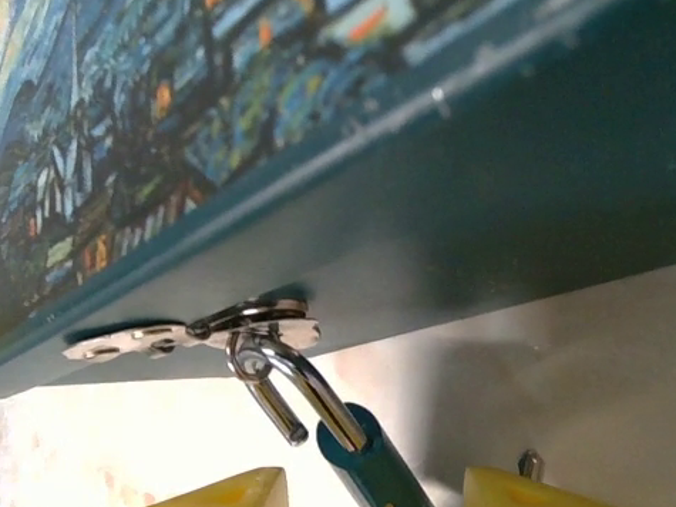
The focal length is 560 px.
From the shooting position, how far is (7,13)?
0.10m

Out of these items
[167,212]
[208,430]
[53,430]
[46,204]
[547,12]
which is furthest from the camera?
[53,430]

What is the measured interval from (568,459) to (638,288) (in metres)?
0.03

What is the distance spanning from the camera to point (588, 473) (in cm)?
9.0

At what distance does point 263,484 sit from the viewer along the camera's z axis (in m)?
0.08

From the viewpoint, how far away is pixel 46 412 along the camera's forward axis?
29.2 centimetres

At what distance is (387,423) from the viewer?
12.4cm

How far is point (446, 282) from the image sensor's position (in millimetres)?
76

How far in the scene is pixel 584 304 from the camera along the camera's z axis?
95 millimetres

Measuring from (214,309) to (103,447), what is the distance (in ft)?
0.66

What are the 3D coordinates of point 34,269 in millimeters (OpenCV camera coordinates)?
(-39, 2, 74)

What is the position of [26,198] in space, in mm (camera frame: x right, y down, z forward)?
(-43, -7, 80)

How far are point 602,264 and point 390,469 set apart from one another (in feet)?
0.15

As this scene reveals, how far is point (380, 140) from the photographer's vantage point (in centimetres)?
3.6

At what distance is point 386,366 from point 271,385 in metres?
0.04

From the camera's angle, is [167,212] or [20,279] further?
[20,279]

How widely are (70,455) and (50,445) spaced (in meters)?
0.03

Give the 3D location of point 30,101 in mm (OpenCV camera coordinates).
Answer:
(-44, -21, 83)

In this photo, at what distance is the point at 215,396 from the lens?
17.7 centimetres

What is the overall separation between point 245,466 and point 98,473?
0.359 ft

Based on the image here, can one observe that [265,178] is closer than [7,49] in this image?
Yes

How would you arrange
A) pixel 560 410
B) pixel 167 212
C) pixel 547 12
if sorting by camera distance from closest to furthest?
pixel 547 12 → pixel 167 212 → pixel 560 410

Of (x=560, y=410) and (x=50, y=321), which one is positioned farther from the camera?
(x=560, y=410)
